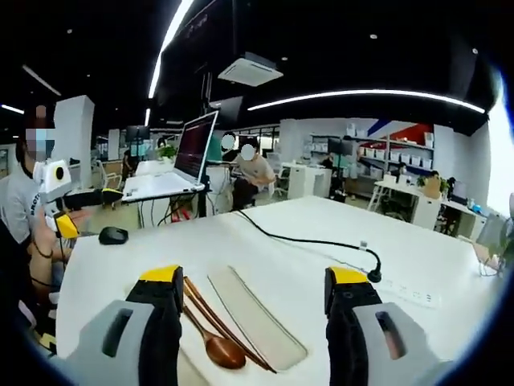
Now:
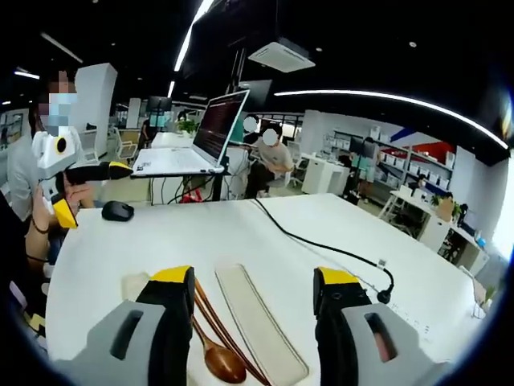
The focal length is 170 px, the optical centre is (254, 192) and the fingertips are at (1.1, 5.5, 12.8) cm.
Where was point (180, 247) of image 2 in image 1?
[173, 260]
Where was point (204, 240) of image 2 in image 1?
[194, 251]
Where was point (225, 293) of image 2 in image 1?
[218, 293]
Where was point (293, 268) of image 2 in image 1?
[280, 264]
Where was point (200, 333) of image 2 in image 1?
[198, 326]
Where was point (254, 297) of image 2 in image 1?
[246, 292]
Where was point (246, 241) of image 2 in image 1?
[233, 247]
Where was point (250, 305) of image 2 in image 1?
[243, 299]
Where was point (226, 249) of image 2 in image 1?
[215, 256]
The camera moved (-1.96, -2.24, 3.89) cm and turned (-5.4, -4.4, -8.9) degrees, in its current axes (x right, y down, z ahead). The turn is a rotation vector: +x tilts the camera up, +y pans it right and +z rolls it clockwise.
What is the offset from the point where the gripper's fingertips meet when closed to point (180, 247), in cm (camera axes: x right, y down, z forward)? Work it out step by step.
Same point in image 1: (173, 260)
Lens distortion: too large to triangulate
Depth by eye ≈ 31.3 cm
Right of the camera ≈ -15.2 cm
Down from the camera ≈ 11.3 cm
From the fingertips = (right, down, depth) - fingertips = (-15.2, 11.3, 31.3) - (1.1, 5.5, 12.8) = (-16.3, 5.8, 18.5) cm
Between the fingers? no
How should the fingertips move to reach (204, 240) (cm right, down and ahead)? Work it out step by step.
Same point in image 1: (194, 251)
Lens distortion: too large to triangulate
Depth by eye ≈ 35.4 cm
Right of the camera ≈ -11.0 cm
Down from the camera ≈ 10.8 cm
From the fingertips = (right, down, depth) - fingertips = (-11.0, 10.8, 35.4) - (1.1, 5.5, 12.8) = (-12.1, 5.3, 22.6) cm
Between the fingers? no
